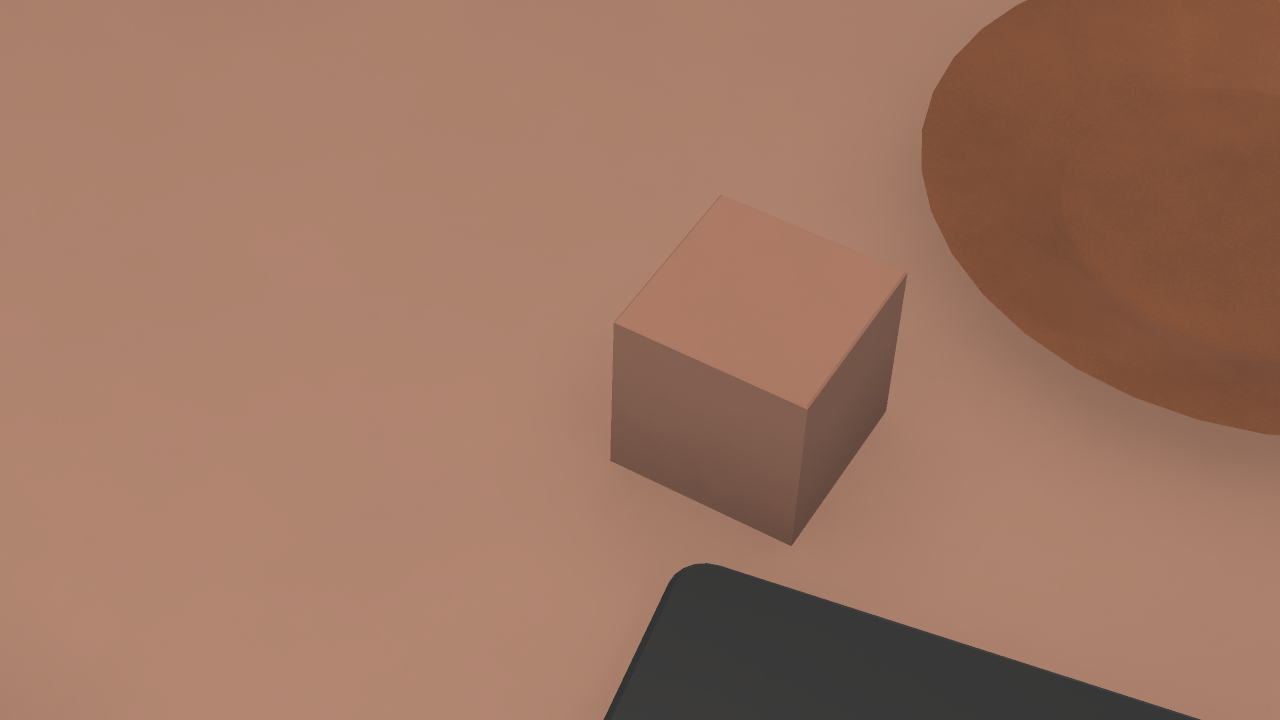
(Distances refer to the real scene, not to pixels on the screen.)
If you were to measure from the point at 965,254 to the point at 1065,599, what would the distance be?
10.0 cm

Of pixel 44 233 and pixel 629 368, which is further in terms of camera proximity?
pixel 44 233

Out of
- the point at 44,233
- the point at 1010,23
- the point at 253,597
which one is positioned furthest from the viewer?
the point at 1010,23

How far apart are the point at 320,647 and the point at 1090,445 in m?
0.197

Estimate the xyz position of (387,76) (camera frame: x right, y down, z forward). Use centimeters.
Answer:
(-7.3, -8.1, 67.9)

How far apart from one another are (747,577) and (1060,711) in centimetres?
7.7

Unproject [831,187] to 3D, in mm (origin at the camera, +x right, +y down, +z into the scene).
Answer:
(53, -48, 652)

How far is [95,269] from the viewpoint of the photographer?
62.4 cm

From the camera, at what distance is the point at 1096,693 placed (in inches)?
20.70

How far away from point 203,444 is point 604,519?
10.2cm

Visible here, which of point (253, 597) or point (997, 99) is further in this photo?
point (997, 99)

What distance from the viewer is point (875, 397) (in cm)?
58.1

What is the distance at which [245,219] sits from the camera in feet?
2.092

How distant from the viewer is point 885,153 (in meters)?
0.662

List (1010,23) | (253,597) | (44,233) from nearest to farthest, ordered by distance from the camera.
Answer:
(253,597) → (44,233) → (1010,23)

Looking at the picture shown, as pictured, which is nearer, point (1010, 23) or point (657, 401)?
point (657, 401)

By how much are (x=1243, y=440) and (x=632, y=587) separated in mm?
161

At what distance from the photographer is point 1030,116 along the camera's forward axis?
2.162 feet

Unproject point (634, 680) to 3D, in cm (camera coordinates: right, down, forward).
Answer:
(-0.1, 7.1, 52.5)

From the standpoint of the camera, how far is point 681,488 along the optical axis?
575 mm

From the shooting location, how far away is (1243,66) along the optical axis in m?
0.681

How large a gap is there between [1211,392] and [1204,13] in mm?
151

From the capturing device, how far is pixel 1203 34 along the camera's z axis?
0.684 meters
